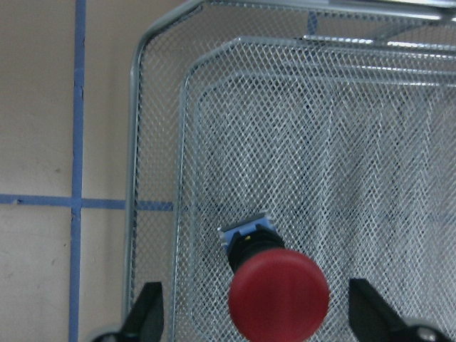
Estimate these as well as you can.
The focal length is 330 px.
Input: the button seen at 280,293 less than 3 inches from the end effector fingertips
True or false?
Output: true
